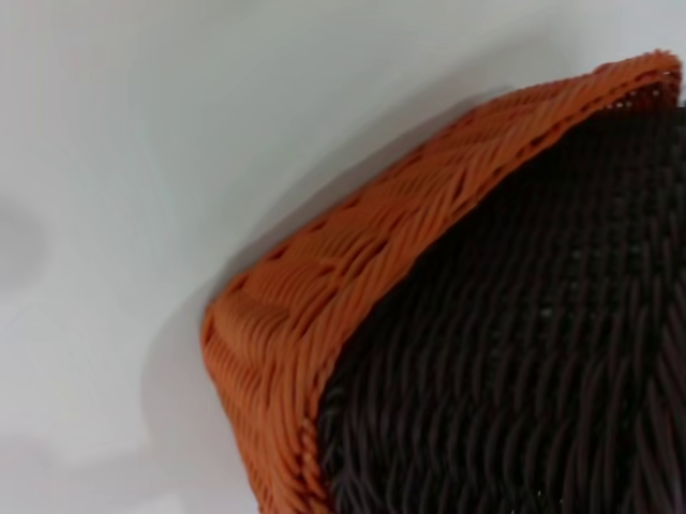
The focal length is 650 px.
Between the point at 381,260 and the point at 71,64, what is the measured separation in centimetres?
11.8

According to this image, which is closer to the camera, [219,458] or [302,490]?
[302,490]

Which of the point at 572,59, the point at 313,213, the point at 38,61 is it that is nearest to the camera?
the point at 38,61

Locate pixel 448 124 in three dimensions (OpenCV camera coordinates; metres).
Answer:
(0.055, -0.074, 0.361)

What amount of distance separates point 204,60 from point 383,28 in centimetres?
9.8

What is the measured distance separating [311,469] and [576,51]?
1.160 ft

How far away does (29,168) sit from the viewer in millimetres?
204

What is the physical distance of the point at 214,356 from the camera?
0.858 feet

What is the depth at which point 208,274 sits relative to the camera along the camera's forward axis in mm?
270

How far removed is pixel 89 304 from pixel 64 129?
0.209ft

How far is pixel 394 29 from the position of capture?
11.99 inches

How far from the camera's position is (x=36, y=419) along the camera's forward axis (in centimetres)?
23.4

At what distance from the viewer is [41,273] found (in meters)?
0.218

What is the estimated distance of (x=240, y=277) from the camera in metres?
0.277

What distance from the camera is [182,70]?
9.11 inches

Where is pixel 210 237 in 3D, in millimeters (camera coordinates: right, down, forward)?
(-57, -9, 265)

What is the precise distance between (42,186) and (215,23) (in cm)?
8.4

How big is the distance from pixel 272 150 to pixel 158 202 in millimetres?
56

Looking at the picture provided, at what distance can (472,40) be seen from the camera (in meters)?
0.352

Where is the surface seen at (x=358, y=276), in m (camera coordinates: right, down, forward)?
(0.003, 0.007, 0.231)

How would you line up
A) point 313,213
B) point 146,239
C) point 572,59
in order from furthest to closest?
point 572,59 > point 313,213 > point 146,239

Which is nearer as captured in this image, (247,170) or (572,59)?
(247,170)

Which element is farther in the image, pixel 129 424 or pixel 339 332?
pixel 129 424
